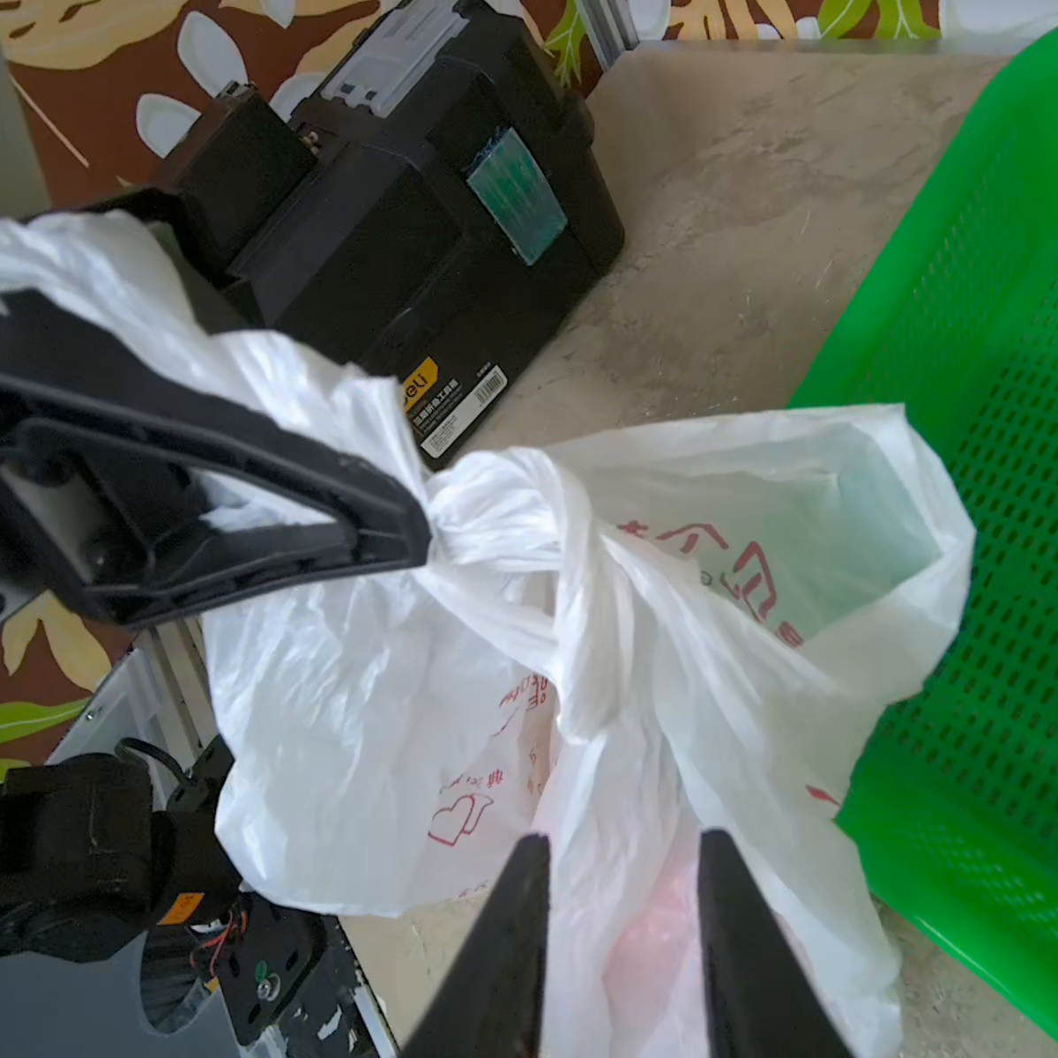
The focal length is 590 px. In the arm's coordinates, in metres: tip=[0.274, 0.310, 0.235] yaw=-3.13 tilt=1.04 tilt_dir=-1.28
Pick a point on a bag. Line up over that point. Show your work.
Bag: pixel (653, 637)
Where the gripper would land: (825, 881)
Offset right in the picture ≈ 0.007 m (as if seen from straight overhead; perspective puts the point's pixel left of the landing spot)
Offset up in the picture ≈ 0.034 m
Picture right, in the arm's axes = (cos(yaw), sin(yaw)) = (cos(-3.13), sin(-3.13)) = (-1.000, -0.012)
Picture up, in the arm's axes = (-sin(yaw), cos(yaw)) = (0.012, -1.000)
Move = offset right * picture right + offset up * picture up = 0.007 * (-1.000, -0.012) + 0.034 * (0.012, -1.000) = (-0.007, -0.034) m
Goal = tip + move = (0.274, 0.310) + (-0.007, -0.034) = (0.267, 0.276) m
Distance to move = sqrt((-0.007)^2 + (-0.034)^2) = 0.035 m
Lined up before the move (within 0.02 m)? 0.035 >= 0.02, so no
